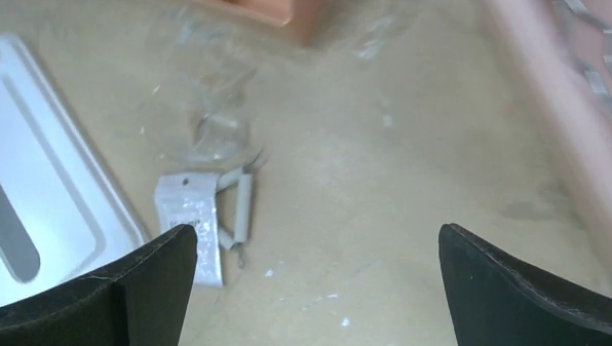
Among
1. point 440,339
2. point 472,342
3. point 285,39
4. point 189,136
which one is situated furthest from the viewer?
point 189,136

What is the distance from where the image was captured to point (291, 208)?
1.167 ft

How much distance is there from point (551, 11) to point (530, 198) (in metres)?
0.13

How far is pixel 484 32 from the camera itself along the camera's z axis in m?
0.33

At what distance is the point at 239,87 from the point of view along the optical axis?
381 mm

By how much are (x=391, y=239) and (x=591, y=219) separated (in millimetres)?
136

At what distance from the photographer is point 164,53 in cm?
40.6

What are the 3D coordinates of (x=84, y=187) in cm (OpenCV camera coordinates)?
(-19.6, 1.3, 40.0)

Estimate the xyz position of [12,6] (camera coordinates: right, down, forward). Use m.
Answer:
(-0.299, -0.170, 0.467)

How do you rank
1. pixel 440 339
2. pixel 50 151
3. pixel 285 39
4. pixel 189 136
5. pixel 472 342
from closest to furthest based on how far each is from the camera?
pixel 472 342 → pixel 440 339 → pixel 285 39 → pixel 189 136 → pixel 50 151

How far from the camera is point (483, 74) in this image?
0.32 metres

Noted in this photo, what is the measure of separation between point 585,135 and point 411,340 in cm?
20.3

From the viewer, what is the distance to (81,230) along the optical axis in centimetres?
39.5

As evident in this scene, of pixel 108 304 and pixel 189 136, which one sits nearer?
pixel 108 304

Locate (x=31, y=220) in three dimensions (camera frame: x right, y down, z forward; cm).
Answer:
(-25.0, 4.3, 41.0)

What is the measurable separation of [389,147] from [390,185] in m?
0.03

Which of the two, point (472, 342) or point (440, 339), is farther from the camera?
point (440, 339)

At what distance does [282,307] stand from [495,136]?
206 mm

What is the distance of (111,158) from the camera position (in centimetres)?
41.1

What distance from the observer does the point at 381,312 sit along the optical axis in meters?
0.33

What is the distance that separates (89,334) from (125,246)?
0.32m

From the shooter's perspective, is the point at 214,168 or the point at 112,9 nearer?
the point at 214,168

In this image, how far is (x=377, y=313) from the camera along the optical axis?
327mm
